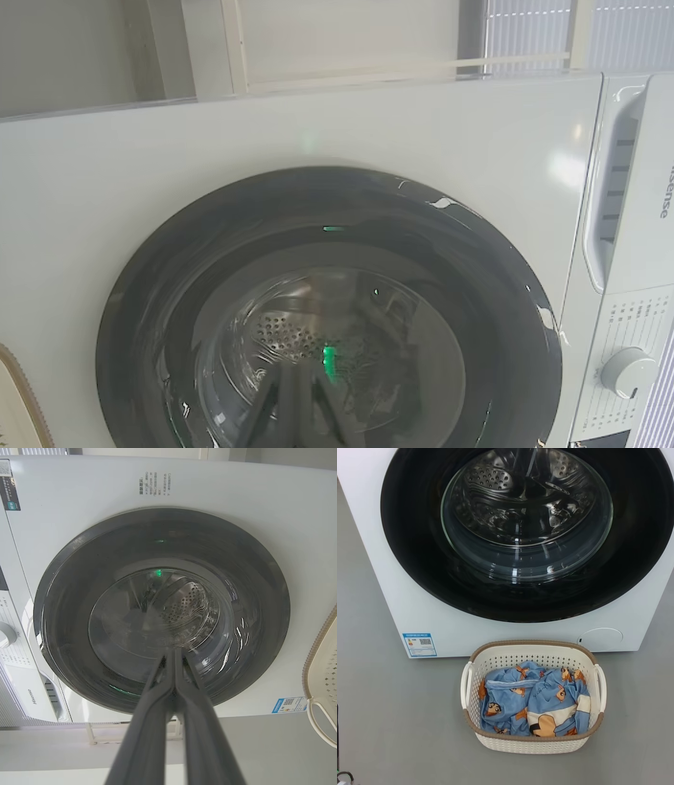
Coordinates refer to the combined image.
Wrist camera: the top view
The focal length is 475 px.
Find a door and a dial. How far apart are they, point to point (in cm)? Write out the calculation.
Door: pixel (461, 241), depth ≈ 39.4 cm
Dial: pixel (627, 372), depth ≈ 46.5 cm
Offset in the image plane ≈ 22.7 cm
Depth offset = 46.5 − 39.4 = 7.1 cm
Straight-line distance = √(offset in the image plane² + depth offset²) = √(22.7² + 7.1²) = 23.8 cm
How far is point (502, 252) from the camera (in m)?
0.396
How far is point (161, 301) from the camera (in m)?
0.445
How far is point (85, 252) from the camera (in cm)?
45.2
